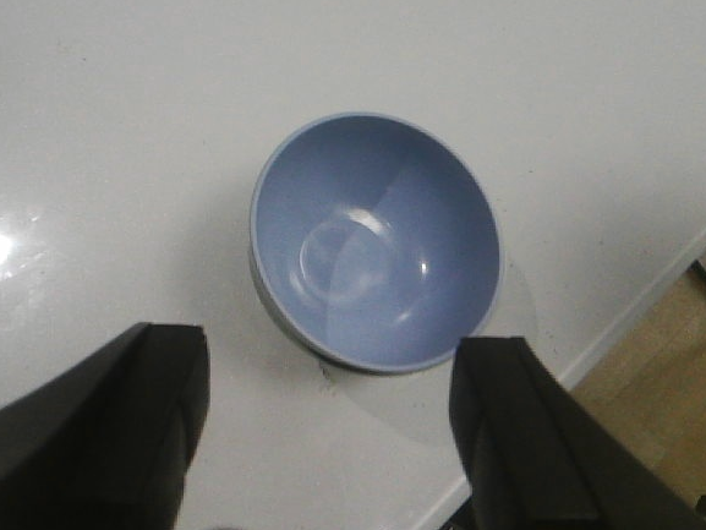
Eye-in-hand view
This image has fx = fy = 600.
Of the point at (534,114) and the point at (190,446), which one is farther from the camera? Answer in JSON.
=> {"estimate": "point at (534,114)"}
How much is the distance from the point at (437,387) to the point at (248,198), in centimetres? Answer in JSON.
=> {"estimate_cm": 16.0}
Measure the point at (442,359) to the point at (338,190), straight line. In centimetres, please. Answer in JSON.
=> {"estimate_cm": 12.4}
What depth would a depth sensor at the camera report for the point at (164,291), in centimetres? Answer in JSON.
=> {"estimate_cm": 34.6}
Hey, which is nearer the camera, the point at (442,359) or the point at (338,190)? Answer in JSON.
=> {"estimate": "point at (442,359)"}
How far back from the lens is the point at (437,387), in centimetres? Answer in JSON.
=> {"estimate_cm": 34.9}
